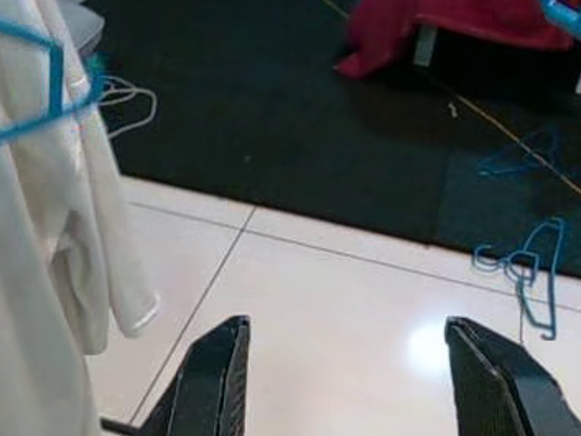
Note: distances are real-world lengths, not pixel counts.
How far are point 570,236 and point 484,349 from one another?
124.7 cm

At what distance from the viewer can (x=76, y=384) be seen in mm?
505

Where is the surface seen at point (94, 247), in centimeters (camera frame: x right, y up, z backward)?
(-13.8, -2.1, -46.6)

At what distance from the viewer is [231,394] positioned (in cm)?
8.6

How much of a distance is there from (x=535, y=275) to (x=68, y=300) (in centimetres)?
90.0

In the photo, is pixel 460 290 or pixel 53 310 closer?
pixel 53 310

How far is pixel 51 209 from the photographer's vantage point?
0.438 meters

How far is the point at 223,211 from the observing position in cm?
124.8

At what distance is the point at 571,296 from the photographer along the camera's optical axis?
3.709 ft

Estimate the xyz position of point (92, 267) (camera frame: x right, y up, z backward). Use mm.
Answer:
(-142, -36, -474)

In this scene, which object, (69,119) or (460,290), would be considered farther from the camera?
(460,290)

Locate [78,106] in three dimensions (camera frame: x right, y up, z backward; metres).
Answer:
(-0.134, 0.070, -0.421)

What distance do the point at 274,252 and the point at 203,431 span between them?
3.601 feet

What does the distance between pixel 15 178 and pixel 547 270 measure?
3.278 feet

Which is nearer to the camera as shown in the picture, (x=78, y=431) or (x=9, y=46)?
(x=9, y=46)

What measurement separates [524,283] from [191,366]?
114.4 centimetres

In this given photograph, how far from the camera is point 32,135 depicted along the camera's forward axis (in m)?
0.408

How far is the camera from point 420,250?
119.8cm

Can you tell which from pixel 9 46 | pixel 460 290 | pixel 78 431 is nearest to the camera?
pixel 9 46

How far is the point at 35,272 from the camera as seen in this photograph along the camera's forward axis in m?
0.432

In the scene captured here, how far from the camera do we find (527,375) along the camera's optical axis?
0.084 metres

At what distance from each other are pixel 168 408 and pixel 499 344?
48mm

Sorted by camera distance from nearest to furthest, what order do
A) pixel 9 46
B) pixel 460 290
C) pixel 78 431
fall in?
pixel 9 46 < pixel 78 431 < pixel 460 290
